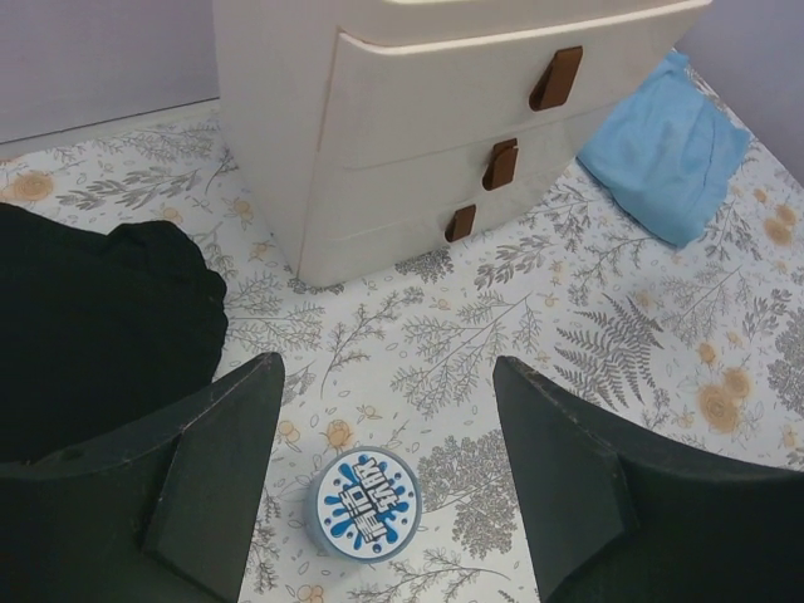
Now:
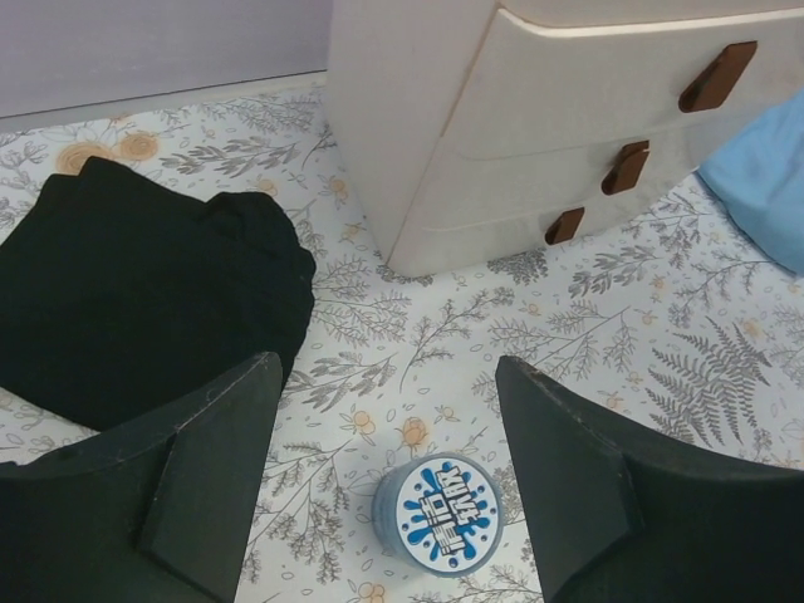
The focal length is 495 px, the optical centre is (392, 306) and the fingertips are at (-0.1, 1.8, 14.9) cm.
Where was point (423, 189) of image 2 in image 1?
[313, 201]
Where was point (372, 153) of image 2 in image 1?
[267, 173]
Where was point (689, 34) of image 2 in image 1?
[515, 44]
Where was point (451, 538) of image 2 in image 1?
[373, 525]
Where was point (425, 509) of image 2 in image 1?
[345, 502]
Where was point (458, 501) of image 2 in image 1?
[377, 490]
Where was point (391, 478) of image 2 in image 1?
[317, 479]
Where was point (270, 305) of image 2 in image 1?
[181, 329]
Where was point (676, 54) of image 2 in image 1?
[512, 62]
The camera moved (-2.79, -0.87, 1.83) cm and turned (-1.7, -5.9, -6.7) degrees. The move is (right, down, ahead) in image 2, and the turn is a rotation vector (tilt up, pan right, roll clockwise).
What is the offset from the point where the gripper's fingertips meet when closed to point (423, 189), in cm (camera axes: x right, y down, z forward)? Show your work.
In image 1: (313, 201)
Lens distortion: small
Without the rotation = (313, 201) rotated by (1.7, 5.9, 6.7) degrees = (378, 181)
Disparity in x = 378 − 423 = -45 px
Pixels from centre = 378 − 392 = -14 px
Depth = (focal length × move right − pixels from centre × move ahead) ÷ disparity = (495 × (-2.79) − (-14) × 1.83) ÷ (-45) = (-1381.05 − (-25.62)) ÷ (-45) = -1355.43 ÷ (-45) = 30.1 cm
Right of the camera = (x − centre x) × depth ÷ focal length = (423 − 392) × 30.1 ÷ 495 = 1.9 cm
Down from the camera = (y − centre y) × depth ÷ focal length = (189 − 306) × 30.1 ÷ 495 = -7.1 cm
From the fingertips = (right, down, depth) − fingertips = (1.9, -7.1, 30.1) − (-0.1, 1.8, 14.9) = (2.0, -8.9, 15.2) cm
Is that point where the fingertips would close? no
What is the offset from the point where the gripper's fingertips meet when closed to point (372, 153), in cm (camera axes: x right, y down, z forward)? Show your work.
In image 1: (267, 173)
Lens distortion: small
Without the rotation = (267, 173) rotated by (1.7, 5.9, 6.7) degrees = (336, 149)
Disparity in x = 336 − 372 = -36 px
Pixels from centre = 336 − 392 = -56 px
Depth = (focal length × move right − pixels from centre × move ahead) ÷ disparity = (495 × (-2.79) − (-56) × 1.83) ÷ (-36) = (-1381.05 − (-102.48)) ÷ (-36) = -1278.57 ÷ (-36) = 35.5 cm
Right of the camera = (x − centre x) × depth ÷ focal length = (372 − 392) × 35.5 ÷ 495 = -1.4 cm
Down from the camera = (y − centre y) × depth ÷ focal length = (153 − 306) × 35.5 ÷ 495 = -11.0 cm
From the fingertips = (right, down, depth) − fingertips = (-1.4, -11.0, 35.5) − (-0.1, 1.8, 14.9) = (-1.3, -12.8, 20.6) cm
Is that point where the fingertips would close? no
